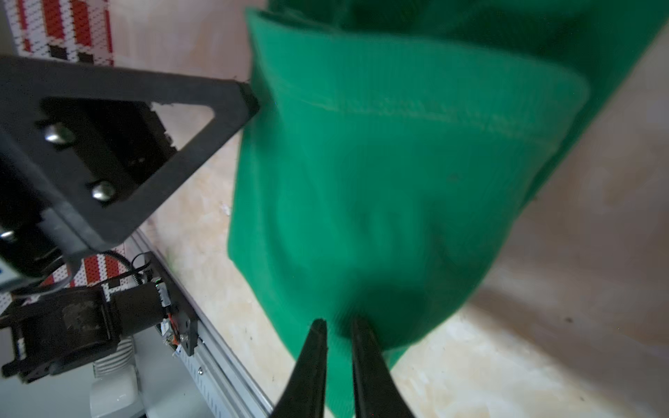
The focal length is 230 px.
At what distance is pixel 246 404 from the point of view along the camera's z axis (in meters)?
0.261

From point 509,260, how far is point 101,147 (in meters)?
0.171

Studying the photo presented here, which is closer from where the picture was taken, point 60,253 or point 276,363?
point 60,253

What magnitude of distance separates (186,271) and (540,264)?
382 mm

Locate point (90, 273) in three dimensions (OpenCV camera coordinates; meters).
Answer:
(-0.583, 0.153, 0.550)

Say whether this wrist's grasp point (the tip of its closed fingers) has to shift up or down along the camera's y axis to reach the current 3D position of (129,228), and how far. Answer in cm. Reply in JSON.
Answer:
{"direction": "up", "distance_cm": 4.1}

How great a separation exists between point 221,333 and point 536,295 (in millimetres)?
315

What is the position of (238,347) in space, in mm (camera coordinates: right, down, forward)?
(-111, 149, 259)

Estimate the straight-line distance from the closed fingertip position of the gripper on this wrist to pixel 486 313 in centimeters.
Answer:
6.6

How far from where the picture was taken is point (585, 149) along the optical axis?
76 mm

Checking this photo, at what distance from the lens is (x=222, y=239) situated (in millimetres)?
250

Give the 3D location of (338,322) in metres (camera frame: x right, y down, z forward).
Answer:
(0.000, 0.049, 0.103)

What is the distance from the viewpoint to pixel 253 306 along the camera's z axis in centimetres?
22.7

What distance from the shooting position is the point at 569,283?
0.276 feet

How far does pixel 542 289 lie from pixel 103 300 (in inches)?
17.60

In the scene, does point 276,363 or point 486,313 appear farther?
point 276,363

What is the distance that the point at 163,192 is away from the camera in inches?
3.95

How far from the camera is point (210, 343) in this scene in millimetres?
304

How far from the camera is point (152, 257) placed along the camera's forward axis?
40.8 cm

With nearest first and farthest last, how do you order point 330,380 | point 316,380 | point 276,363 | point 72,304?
point 316,380 < point 330,380 < point 276,363 < point 72,304

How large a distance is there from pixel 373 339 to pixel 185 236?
0.320 m

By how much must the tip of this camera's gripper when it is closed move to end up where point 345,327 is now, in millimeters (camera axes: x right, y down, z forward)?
(4, -1, 5)

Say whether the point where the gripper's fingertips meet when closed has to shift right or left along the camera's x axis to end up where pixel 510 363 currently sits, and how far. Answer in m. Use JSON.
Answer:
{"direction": "right", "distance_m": 0.074}

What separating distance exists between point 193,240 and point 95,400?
0.655 m

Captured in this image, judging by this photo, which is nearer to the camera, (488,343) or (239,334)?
(488,343)

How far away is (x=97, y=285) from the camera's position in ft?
1.039

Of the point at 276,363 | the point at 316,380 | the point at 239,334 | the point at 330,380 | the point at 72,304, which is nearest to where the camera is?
the point at 316,380
